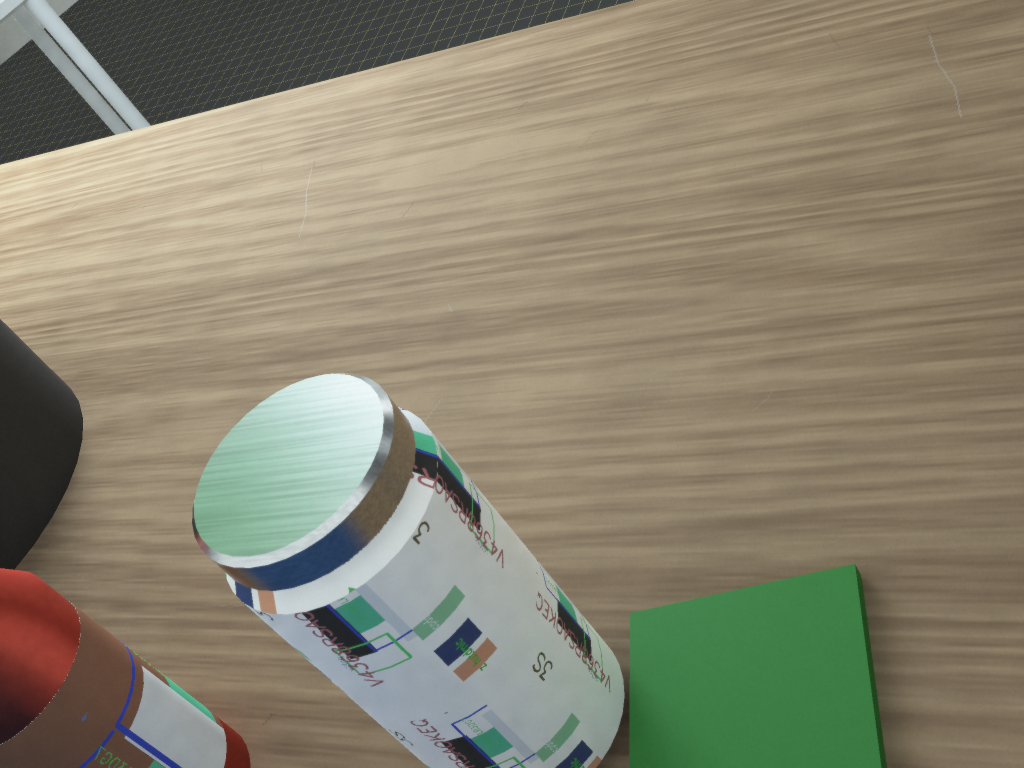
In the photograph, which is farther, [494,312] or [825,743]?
[494,312]

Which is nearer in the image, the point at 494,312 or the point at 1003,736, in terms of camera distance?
the point at 1003,736

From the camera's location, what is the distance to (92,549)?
62.9cm

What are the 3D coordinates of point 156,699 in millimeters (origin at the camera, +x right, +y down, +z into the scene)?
(-121, 108, 458)

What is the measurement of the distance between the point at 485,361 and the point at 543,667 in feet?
0.700

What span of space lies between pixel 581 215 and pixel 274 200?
8.82 inches

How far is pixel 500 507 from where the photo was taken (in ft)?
1.706

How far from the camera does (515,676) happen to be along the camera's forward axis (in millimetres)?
382

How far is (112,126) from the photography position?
259.6cm

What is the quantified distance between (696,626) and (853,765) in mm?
72

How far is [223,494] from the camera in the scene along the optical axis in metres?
0.357

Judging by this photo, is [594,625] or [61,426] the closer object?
[594,625]

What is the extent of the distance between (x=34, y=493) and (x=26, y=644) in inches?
10.06

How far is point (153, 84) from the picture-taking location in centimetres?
276.5

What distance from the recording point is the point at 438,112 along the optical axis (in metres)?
0.740

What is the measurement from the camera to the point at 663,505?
0.482 meters

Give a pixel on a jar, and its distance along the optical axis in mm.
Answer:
[404, 582], 345 mm

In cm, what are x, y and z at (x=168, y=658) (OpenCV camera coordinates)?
(-14.2, 11.3, 55.5)
